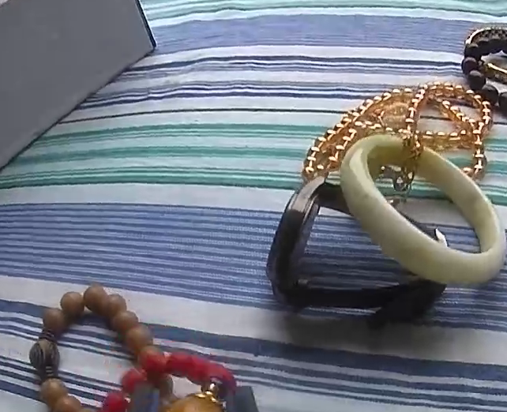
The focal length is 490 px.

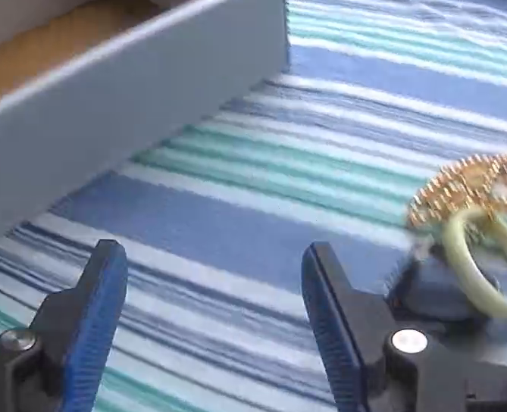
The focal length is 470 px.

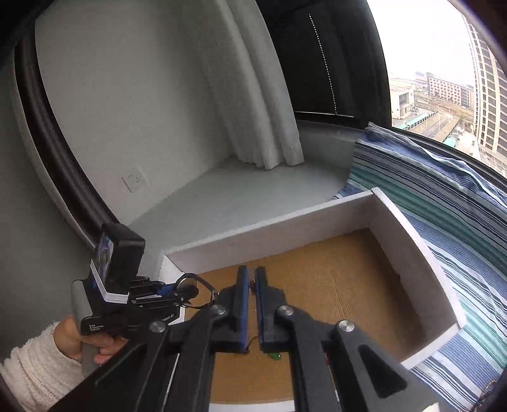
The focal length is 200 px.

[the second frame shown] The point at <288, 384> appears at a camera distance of 9.8in.
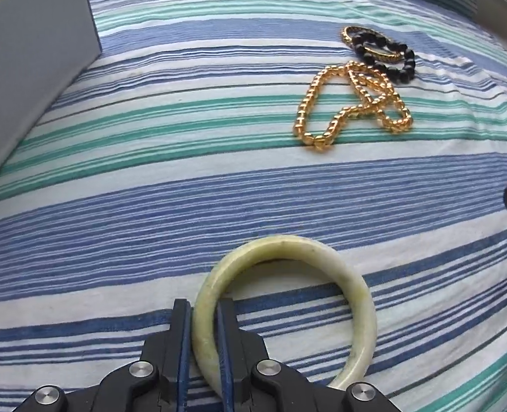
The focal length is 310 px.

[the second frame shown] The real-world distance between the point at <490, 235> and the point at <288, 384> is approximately 6.4in.
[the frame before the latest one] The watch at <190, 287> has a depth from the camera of 10.5in.
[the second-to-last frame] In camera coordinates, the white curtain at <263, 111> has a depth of 22.8in.
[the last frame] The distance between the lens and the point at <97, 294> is 4.7in.
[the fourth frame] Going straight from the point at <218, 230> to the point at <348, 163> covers 3.5in.
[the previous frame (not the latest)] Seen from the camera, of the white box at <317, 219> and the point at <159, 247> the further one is the point at <159, 247>.
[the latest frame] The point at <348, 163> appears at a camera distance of 6.9in.
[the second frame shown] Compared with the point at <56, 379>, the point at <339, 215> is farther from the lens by 9.5in.
